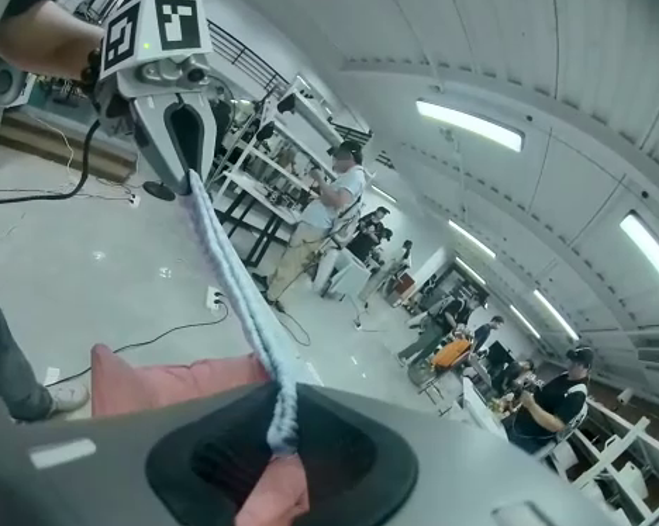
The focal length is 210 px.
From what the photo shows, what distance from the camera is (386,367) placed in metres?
2.646

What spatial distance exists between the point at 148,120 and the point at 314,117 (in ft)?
9.933

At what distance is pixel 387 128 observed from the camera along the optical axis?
3807 millimetres

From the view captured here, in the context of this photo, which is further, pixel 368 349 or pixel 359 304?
pixel 359 304

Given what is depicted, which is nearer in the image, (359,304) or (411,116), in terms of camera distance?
(411,116)

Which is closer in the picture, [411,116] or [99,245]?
[99,245]

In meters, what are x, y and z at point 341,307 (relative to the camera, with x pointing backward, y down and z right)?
(-3.182, 0.667, 0.190)

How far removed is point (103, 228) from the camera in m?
1.024

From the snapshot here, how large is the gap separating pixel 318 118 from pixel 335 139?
517mm

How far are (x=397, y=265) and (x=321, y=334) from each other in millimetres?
2571

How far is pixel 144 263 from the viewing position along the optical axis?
1138 millimetres

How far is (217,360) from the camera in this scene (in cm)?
61.8

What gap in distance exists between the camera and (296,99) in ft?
7.260

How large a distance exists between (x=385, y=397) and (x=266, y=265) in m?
2.051

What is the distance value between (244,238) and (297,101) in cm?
190.2

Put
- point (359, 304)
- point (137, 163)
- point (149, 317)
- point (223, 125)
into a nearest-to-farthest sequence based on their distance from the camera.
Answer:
point (149, 317) → point (137, 163) → point (223, 125) → point (359, 304)

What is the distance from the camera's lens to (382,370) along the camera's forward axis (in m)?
2.505

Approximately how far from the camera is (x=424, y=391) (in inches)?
114.57

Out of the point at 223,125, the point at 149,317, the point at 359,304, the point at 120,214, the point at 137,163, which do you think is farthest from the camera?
the point at 359,304

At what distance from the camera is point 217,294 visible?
4.790 ft

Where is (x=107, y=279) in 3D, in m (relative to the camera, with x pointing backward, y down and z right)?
(-0.834, 0.075, -1.283)

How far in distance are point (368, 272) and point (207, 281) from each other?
2.276 m

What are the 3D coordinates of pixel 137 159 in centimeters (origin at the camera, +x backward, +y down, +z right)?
(-183.4, -135.0, -229.2)
